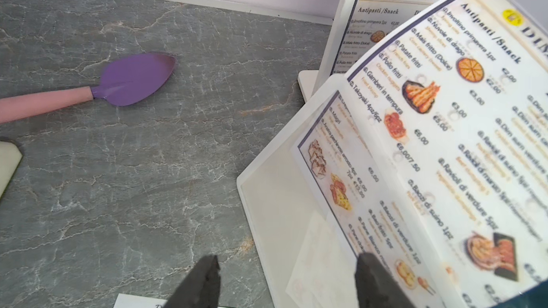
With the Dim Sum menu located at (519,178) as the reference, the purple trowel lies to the left in the picture.
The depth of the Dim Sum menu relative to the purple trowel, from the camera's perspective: closer.
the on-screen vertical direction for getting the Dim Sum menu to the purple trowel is up
